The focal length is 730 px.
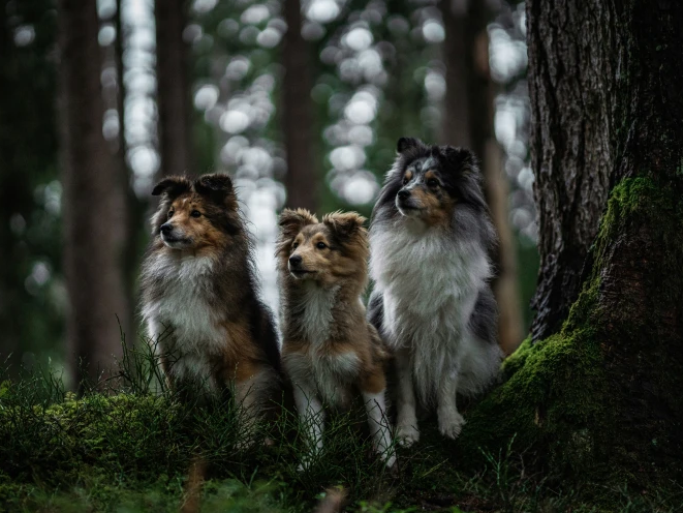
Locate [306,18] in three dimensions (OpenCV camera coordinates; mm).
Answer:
(-885, -5991, 18303)

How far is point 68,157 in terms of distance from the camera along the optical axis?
10996mm

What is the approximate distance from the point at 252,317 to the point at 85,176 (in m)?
6.47

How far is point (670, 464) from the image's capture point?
4794mm

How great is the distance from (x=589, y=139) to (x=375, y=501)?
3337 mm

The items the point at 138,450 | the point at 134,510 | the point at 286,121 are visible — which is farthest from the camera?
the point at 286,121

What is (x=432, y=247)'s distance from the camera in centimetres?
583

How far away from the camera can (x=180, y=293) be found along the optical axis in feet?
17.8

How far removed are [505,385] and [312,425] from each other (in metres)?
1.70

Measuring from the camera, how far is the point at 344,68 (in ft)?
68.3

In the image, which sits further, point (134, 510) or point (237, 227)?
point (237, 227)

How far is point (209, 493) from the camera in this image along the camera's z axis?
4.26m

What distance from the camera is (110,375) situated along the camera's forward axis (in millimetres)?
5648

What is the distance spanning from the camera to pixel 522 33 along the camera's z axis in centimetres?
1639

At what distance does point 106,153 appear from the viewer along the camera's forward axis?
11179mm

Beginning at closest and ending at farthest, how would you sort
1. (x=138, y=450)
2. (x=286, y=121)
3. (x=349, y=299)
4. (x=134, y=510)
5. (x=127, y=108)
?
(x=134, y=510)
(x=138, y=450)
(x=349, y=299)
(x=286, y=121)
(x=127, y=108)

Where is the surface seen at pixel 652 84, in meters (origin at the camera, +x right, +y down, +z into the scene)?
(2.14, -1.18, 5.06)

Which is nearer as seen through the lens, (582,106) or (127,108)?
(582,106)

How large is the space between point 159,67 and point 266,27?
920 cm

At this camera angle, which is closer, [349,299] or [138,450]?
[138,450]

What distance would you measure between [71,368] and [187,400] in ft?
21.3

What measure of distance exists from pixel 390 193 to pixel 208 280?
5.75ft

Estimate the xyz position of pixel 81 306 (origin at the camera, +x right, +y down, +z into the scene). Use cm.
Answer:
(-392, 76, 1090)
